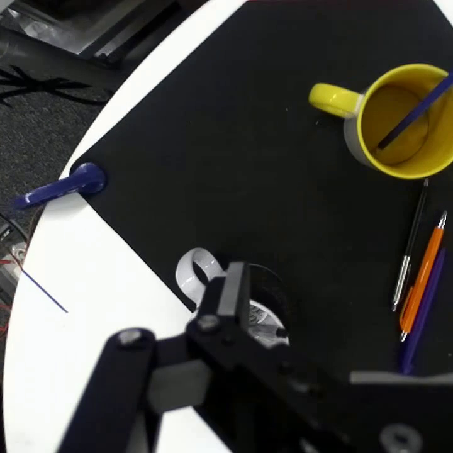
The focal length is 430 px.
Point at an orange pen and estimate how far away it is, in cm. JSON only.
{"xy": [416, 291], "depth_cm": 42.8}
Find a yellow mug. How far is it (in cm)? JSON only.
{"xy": [430, 142], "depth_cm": 37.9}
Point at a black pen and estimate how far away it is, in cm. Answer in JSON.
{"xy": [422, 199], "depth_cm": 41.4}
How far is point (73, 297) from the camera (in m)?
0.46
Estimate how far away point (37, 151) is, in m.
1.19
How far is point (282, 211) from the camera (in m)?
0.43
